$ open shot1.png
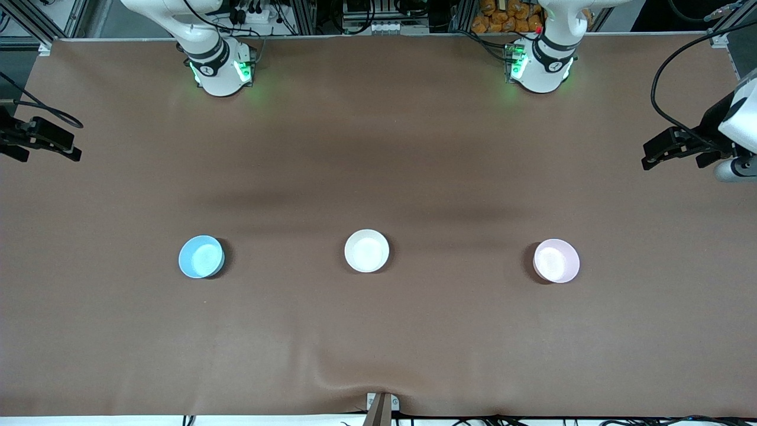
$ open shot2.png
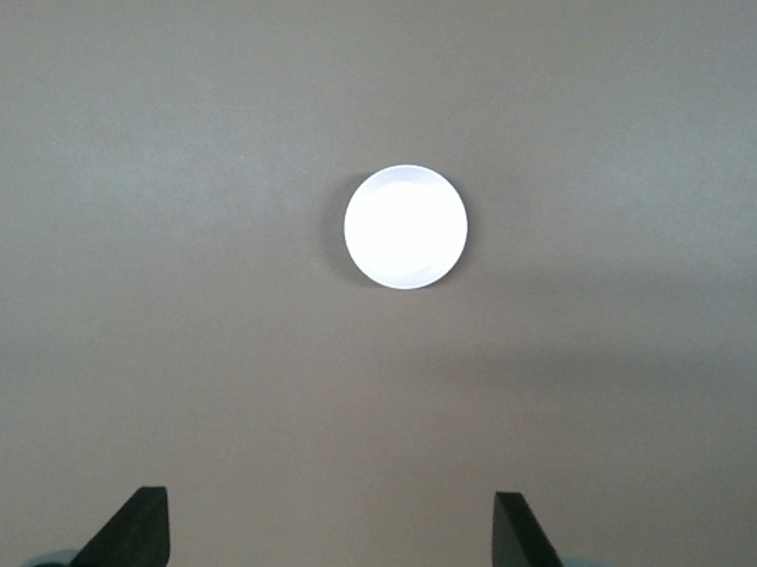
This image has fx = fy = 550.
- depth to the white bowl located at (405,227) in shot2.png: 57 cm
